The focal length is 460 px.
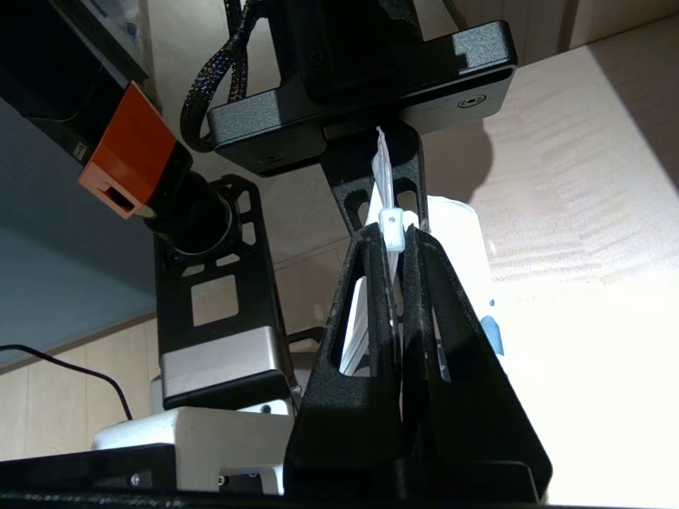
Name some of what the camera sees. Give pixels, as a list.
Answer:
- white slider [392, 228]

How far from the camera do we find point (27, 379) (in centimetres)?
138.4

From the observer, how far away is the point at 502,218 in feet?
1.153

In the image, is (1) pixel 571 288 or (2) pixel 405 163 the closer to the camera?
(2) pixel 405 163

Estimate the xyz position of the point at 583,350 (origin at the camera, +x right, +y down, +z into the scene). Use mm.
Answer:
(164, 65, 299)

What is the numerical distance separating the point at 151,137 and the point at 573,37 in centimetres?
38.4

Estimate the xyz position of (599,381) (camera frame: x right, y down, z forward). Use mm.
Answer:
(170, 83, 290)

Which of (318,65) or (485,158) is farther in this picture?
(485,158)

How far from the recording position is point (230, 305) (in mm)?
553

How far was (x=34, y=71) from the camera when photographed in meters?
0.322

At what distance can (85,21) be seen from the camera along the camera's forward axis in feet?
4.624

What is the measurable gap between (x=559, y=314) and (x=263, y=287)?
13.35 inches

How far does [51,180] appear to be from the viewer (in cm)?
82.4

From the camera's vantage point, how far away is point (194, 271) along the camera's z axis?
22.88 inches

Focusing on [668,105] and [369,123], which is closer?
[369,123]

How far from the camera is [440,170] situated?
38.4 cm

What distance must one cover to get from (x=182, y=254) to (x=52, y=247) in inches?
21.73
